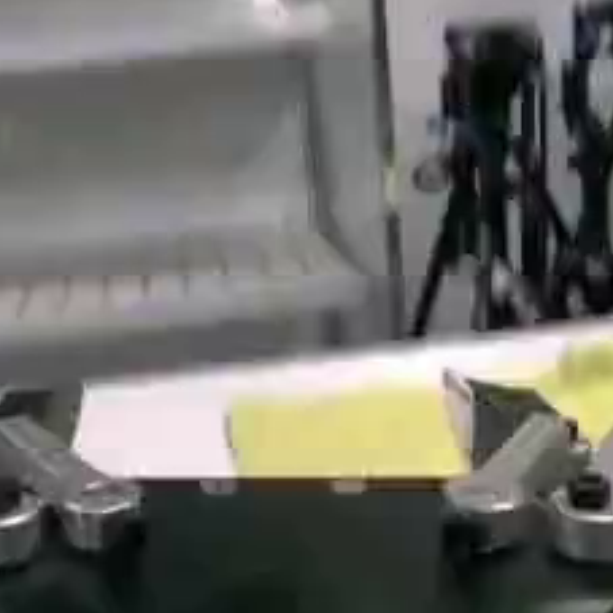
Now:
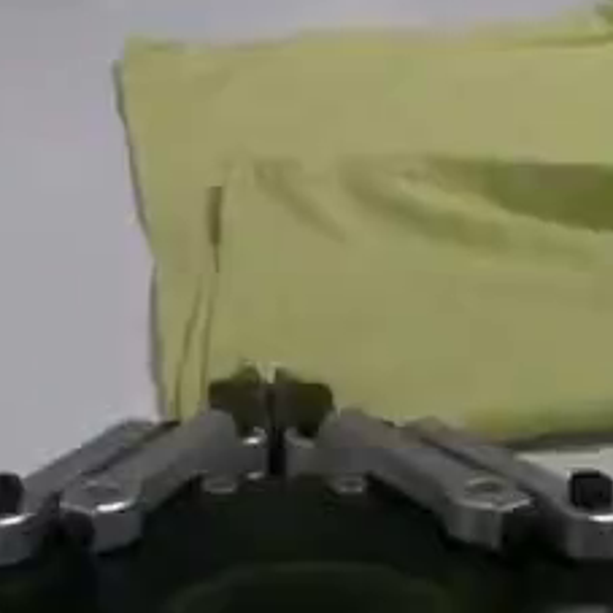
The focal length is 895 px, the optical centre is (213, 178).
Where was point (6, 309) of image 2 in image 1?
out of view
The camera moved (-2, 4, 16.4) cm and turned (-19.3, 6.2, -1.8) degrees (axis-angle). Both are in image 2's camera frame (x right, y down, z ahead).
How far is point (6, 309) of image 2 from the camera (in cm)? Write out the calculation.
Match in image 1: out of view, so can't triangulate
Estimated depth ~ 27.8 cm
